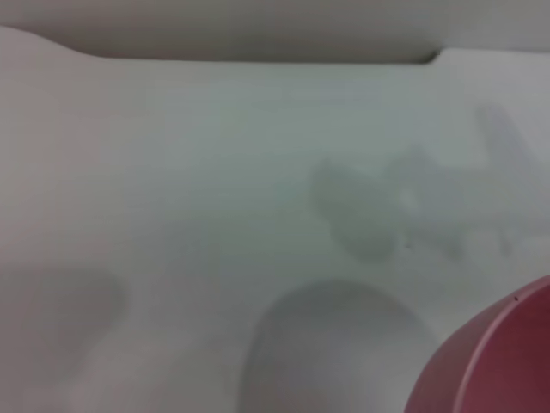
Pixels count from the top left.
[request] How far is the spot at x=28, y=241 from where the picture was taken?
[reply] About 247 mm from the camera.
[request] What depth does the camera see the spot at x=180, y=302 at?
[reply] 263 mm, roughly.
[request] The spot at x=328, y=255 and the spot at x=323, y=383: which one is nearer to the camera?
[reply] The spot at x=323, y=383 is nearer.
